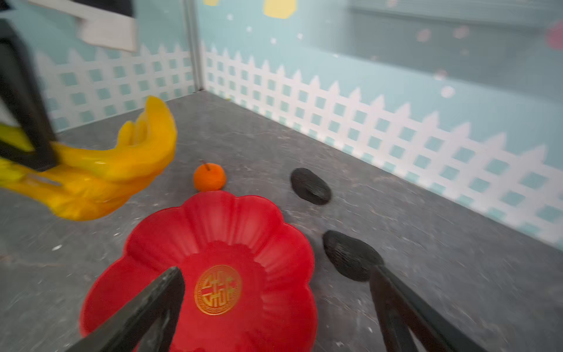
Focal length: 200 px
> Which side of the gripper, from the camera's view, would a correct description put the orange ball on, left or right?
Left
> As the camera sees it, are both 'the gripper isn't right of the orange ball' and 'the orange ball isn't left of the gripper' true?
No
